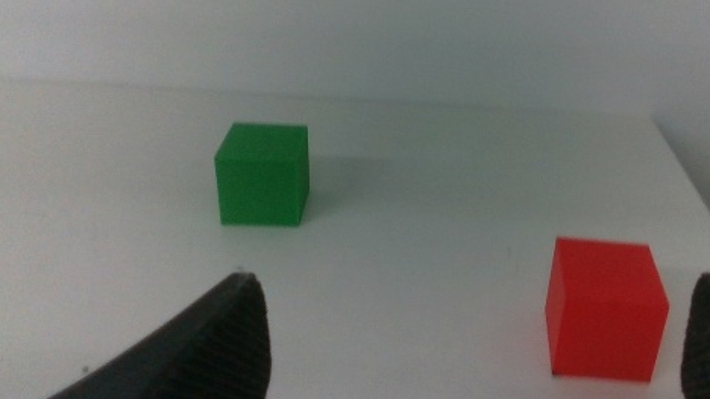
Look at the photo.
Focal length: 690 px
Q: Please estimate how far the green cube at (263, 176) lies ahead of the gripper tips along its pointing axis. Report lengths in inches. Digits only.
A: 11.9
Q: How far is the red cube at (607, 308) displaced sideways from the gripper fingers (inches)?
A: 2.9 to the right
Q: How deep is the red cube at (607, 308) relative to the fingertips, in the gripper's pointing direction (inches)? Digits only.
A: 7.2
Q: Which way should the end effector shift to line up with the green cube at (263, 176), left or right?
A: left
